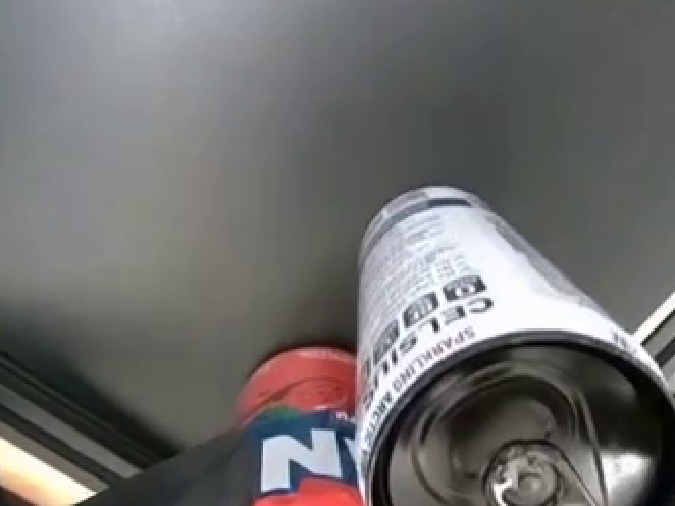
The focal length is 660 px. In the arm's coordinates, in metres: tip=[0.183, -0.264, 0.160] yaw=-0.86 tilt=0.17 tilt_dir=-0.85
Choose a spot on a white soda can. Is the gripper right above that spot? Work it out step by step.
White soda can: pixel (525, 431)
Spot straight below the gripper: (473, 444)
Offset right in the picture ≈ 0.010 m
Offset up in the picture ≈ 0.001 m
Picture right, in the arm's axes = (cos(yaw), sin(yaw)) = (cos(-0.86), sin(-0.86)) = (0.652, -0.758)
Picture up, in the arm's axes = (-sin(yaw), cos(yaw)) = (0.758, 0.652)
Move = offset right × picture right + offset up × picture up = 0.010 × (0.652, -0.758) + 0.001 × (0.758, 0.652) = (0.007, -0.007) m
Goal = tip + move = (0.183, -0.264) + (0.007, -0.007) = (0.190, -0.271) m
Distance to move = √(0.007² + (-0.007)²) = 0.010 m
Lined up (within 0.02 m)? 0.010 < 0.02, so yes
